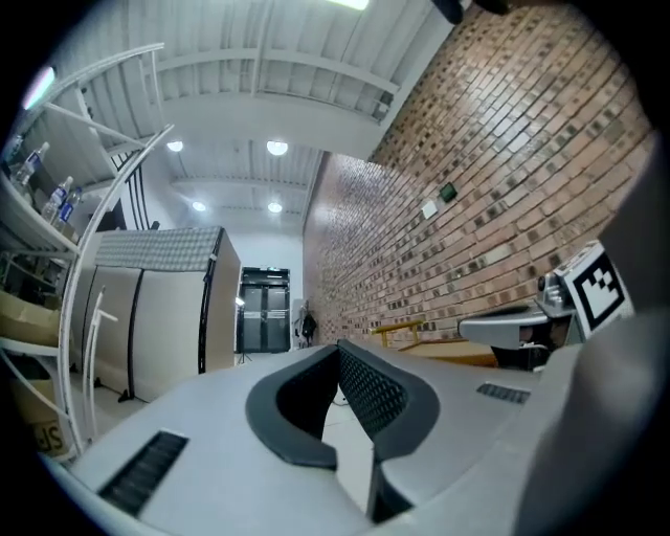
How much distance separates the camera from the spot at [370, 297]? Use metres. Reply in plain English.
From where the picture was taken, the spot at [370, 297] is about 1.51 m away.
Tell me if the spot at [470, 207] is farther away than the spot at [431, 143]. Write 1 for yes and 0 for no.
0
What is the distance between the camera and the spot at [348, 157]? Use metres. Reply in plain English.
The spot at [348, 157] sits 2.24 m from the camera.
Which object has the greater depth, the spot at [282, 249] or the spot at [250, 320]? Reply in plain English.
Of the spot at [282, 249] and the spot at [250, 320], the more remote from the camera is the spot at [282, 249].
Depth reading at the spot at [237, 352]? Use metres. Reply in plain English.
Along the camera's viewing axis, the spot at [237, 352] is 4.67 m out.
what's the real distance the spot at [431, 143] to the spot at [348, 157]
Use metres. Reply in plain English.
The direct distance between the spot at [431, 143] and the spot at [348, 157] works out to 1.76 m.
